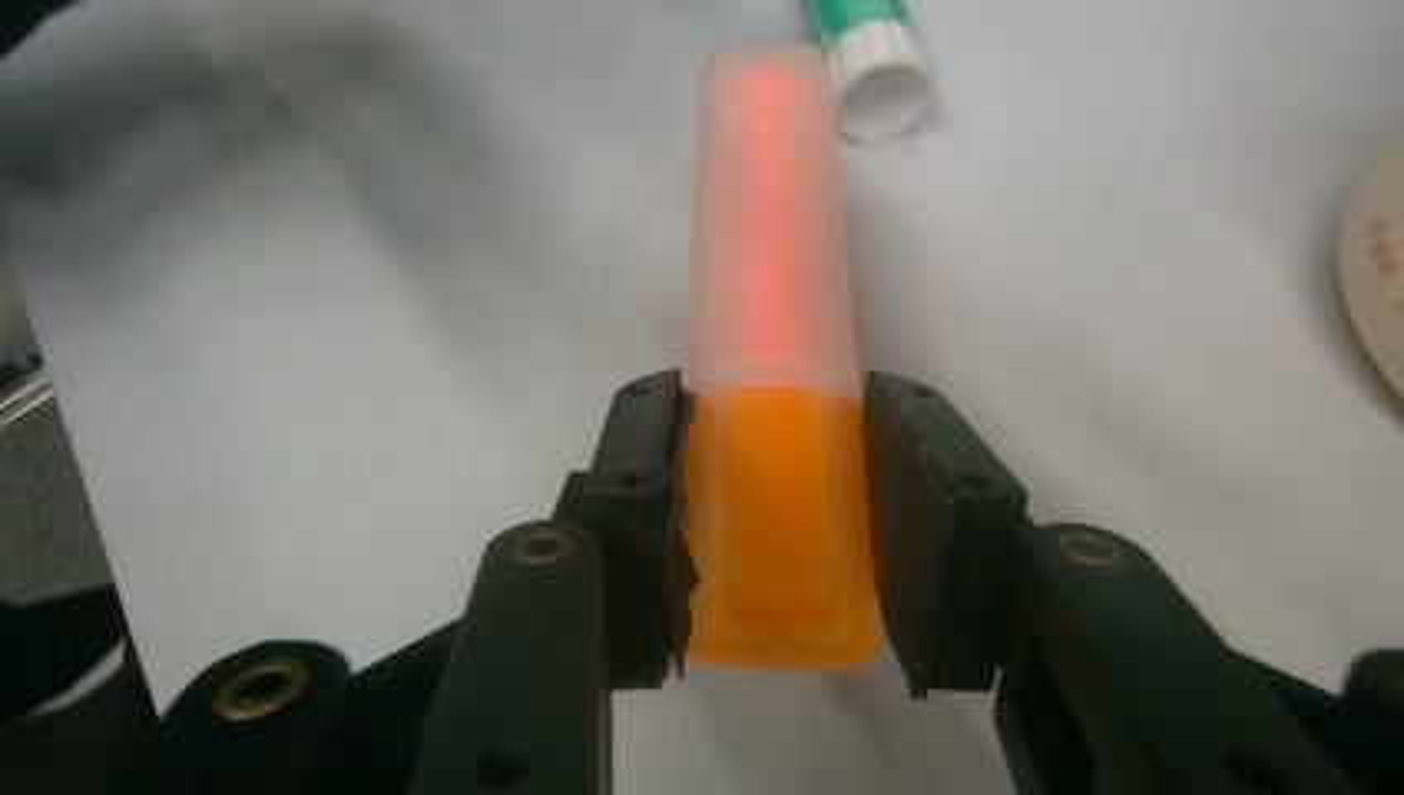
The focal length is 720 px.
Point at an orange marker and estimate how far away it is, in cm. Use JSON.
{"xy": [773, 468], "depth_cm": 8.1}
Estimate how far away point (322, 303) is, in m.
0.19
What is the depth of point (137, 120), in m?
0.23
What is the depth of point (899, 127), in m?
0.18
